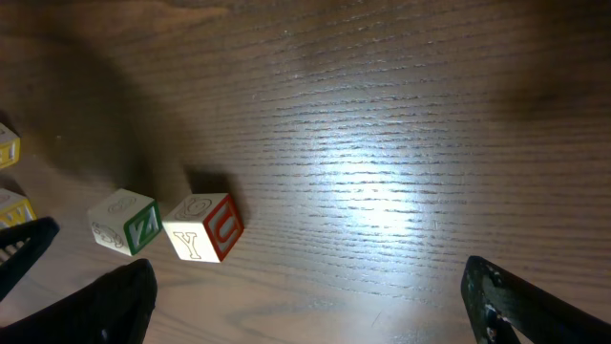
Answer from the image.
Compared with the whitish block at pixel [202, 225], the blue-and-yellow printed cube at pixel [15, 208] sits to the left in the photo.
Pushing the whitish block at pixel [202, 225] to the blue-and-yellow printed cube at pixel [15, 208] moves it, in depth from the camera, farther
